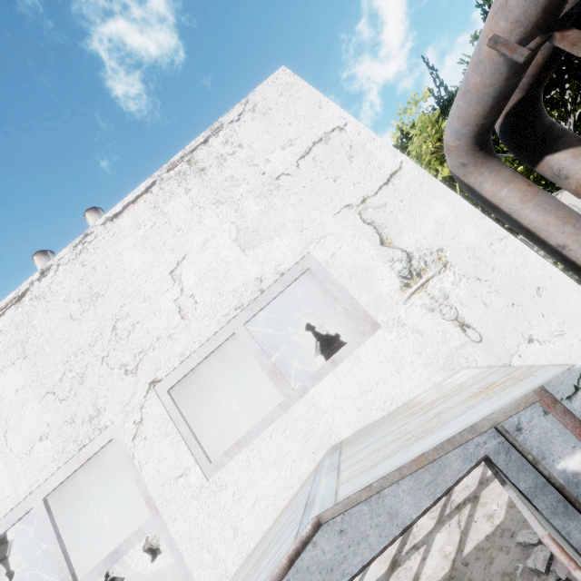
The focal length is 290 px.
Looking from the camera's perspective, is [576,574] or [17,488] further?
[17,488]

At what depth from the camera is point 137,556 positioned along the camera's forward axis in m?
9.31

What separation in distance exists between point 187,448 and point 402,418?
8.26ft

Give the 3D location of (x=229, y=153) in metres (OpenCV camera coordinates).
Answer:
(-0.95, -2.13, 4.53)

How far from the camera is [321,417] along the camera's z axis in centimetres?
329

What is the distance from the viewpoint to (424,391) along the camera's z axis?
3.16 meters

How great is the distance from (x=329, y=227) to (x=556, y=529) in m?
3.80

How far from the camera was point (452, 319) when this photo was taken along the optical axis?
330cm

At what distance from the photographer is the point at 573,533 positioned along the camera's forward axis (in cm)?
264

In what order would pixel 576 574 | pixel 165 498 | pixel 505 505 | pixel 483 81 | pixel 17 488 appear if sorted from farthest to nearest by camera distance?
pixel 505 505 → pixel 17 488 → pixel 165 498 → pixel 483 81 → pixel 576 574

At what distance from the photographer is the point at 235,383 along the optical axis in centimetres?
1530

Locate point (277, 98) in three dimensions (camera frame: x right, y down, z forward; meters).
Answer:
(-0.21, -3.06, 4.64)

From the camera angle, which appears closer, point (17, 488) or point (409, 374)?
point (409, 374)

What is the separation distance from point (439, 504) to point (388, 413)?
6.00 m

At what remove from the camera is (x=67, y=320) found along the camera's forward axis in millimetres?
4281

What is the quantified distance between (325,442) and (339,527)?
800mm

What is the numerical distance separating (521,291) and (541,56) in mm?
2807

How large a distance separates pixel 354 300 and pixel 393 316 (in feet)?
1.62

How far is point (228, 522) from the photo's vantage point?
10.5ft

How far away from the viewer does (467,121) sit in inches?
142

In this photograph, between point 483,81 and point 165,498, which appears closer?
point 483,81

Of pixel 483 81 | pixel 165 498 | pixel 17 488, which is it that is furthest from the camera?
pixel 17 488

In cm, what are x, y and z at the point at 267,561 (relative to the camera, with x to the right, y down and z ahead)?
(-15, 180, 193)
